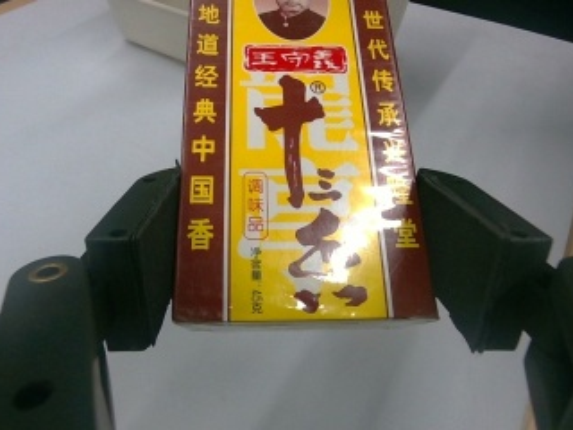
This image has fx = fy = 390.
Say how far pixel (215,137) is from pixel (375,373). Measure in centimeters. A rough figure will do. Tell me briefly.
Answer: Estimated: 13 cm.
Between pixel (215,137) and pixel (470,45), how much farther out is the latter (centimeters)? A rough figure will do. Tell me briefly.
Answer: It's 26 cm deeper.
I want to know how far pixel (208,189) is from pixel (525,310). Measure in centimeters. A rough figure will do. Tell me briefly.
Answer: About 6 cm, straight-line.
I'm trying to tell which is farther from the camera, pixel (375,373) or pixel (95,135). Tell me briefly.
Answer: Farther: pixel (95,135)
